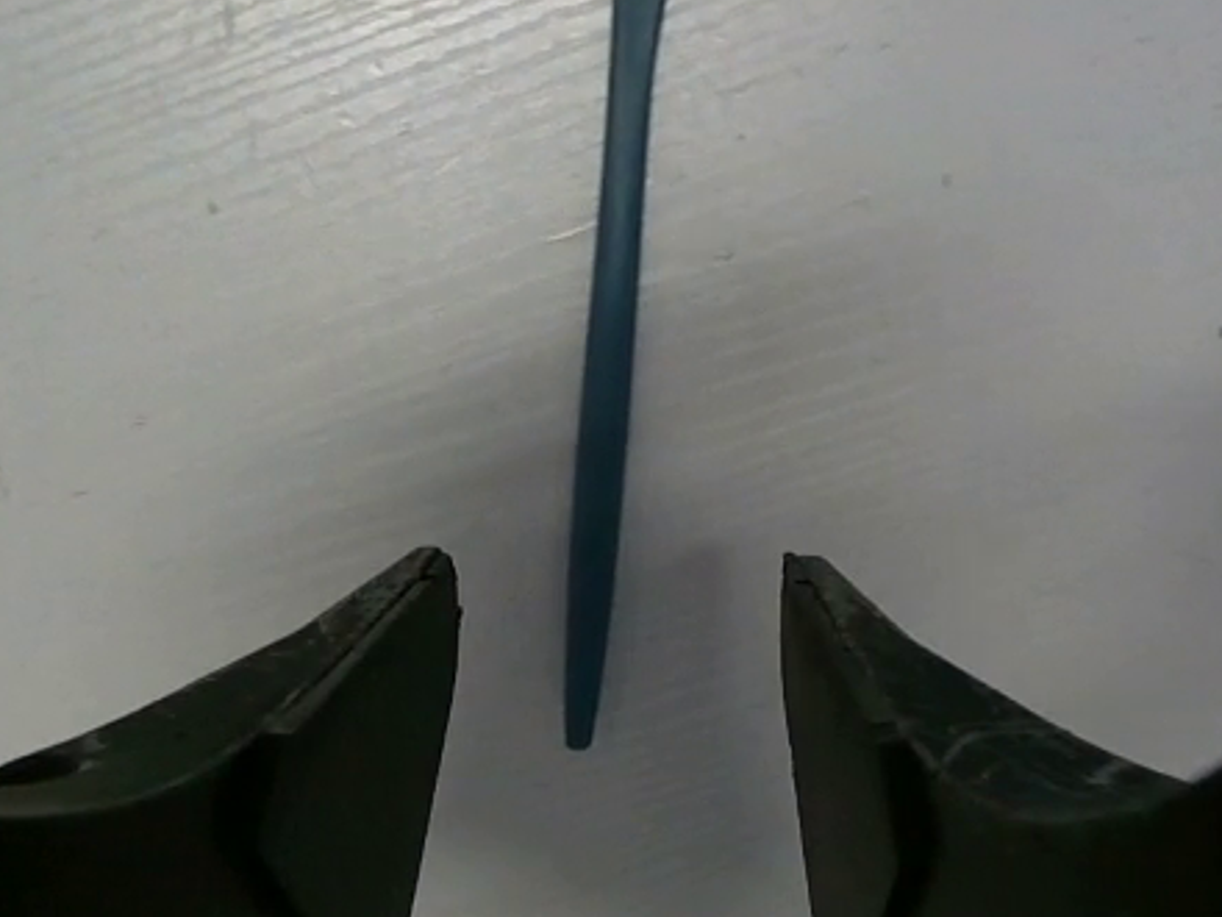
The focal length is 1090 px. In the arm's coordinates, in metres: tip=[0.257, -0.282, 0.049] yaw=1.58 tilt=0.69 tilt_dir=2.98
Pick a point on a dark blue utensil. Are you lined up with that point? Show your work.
Dark blue utensil: at (612, 279)
Going straight down, the gripper lands at: (592, 506)
Gap right in the image ≈ 0.003 m
Gap up in the image ≈ 0.039 m
Image right, in the arm's axes = (cos(yaw), sin(yaw)) = (cos(1.58), sin(1.58)) = (-0.009, 1.000)
Image up, in the arm's axes = (-sin(yaw), cos(yaw)) = (-1.000, -0.009)
Move = gap right × image right + gap up × image up = 0.003 × (-0.009, 1.000) + 0.039 × (-1.000, -0.009) = (-0.039, 0.003) m
Goal = tip + move = (0.257, -0.282) + (-0.039, 0.003) = (0.218, -0.279) m
Length of the move = √((-0.039)² + 0.003²) = 0.039 m
Lined up (within 0.02 m)? 0.039 ≥ 0.02, so no
